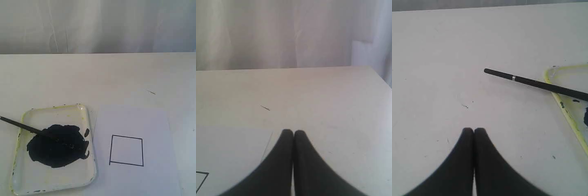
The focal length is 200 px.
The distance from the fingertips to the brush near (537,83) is 242 mm.
